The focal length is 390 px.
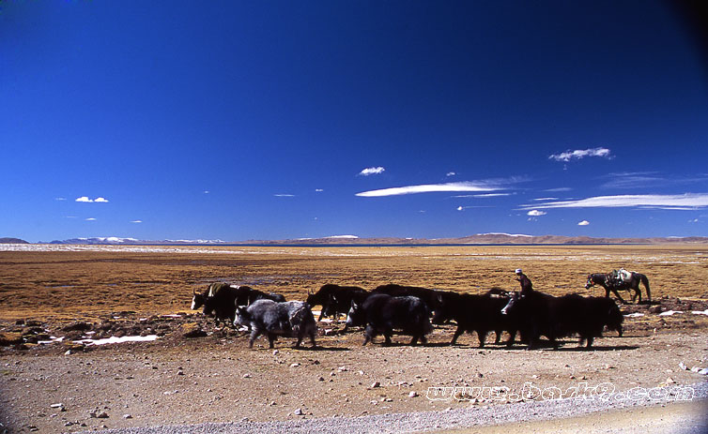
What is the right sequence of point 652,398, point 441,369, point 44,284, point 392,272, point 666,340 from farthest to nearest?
point 392,272 → point 44,284 → point 666,340 → point 441,369 → point 652,398

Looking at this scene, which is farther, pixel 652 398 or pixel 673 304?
pixel 673 304

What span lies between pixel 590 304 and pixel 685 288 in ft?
62.1

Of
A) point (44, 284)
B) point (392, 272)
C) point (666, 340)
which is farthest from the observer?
point (392, 272)

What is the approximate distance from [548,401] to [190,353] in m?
7.19

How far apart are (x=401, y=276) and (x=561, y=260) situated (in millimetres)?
34876

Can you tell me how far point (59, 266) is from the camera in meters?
45.2

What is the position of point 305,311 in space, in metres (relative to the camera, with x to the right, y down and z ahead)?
(-1.16, 2.27, 9.25)

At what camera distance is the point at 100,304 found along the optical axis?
59.7ft

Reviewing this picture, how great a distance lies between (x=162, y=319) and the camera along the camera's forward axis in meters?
13.4

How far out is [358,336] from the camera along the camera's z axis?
1095 cm

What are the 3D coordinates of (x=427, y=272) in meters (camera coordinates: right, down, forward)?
(7.19, 5.41, 37.72)

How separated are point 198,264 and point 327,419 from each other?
49228 mm

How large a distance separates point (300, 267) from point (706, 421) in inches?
1650

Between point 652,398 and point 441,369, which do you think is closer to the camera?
point 652,398

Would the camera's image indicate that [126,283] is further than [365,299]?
Yes

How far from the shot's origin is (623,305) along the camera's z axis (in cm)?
1666

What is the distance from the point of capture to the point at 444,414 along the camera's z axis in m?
5.11

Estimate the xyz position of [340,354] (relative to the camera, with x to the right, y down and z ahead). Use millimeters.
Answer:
(-305, 3091, 8656)

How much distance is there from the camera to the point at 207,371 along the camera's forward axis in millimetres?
7148

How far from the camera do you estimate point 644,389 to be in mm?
5961

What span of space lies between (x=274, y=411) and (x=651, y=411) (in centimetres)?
498

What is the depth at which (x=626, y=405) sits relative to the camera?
17.4 feet
